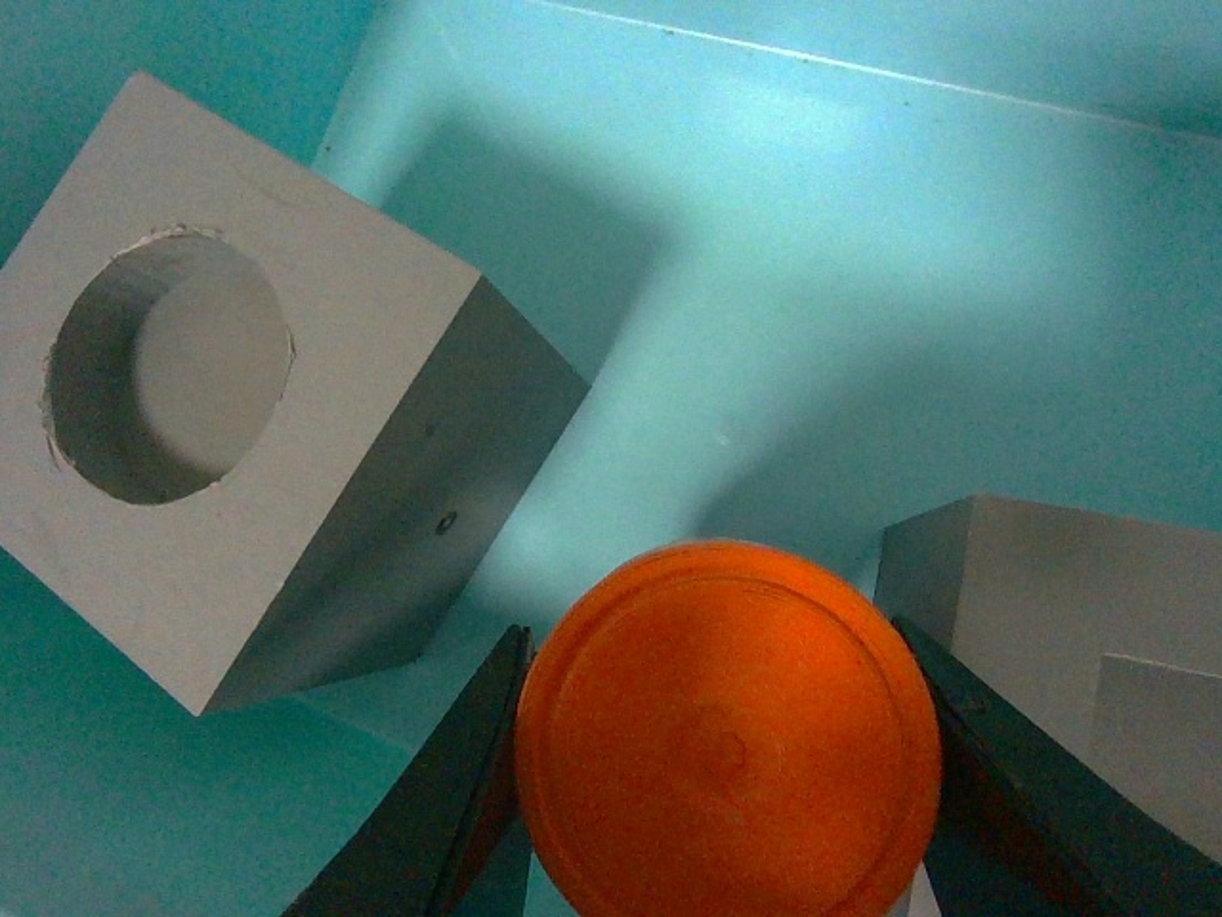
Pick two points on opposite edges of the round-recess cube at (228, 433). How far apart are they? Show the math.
True size ~ 9.0 cm
Edges: (98, 629), (375, 213)
Size in pixels = sqrt((375 - 98)**2 + (629 - 213)**2) = 500 px
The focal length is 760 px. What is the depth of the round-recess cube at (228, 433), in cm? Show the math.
Depth = focal length * true size / size in pixels = 760 * 9.0 / 500 = 13.7 cm
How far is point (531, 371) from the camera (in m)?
0.17
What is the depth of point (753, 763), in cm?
8.1
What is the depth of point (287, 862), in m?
0.14
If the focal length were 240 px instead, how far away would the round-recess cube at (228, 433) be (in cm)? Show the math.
Depth = focal length * true size / size in pixels = 240 * 9.0 / 500 = 4.3 cm
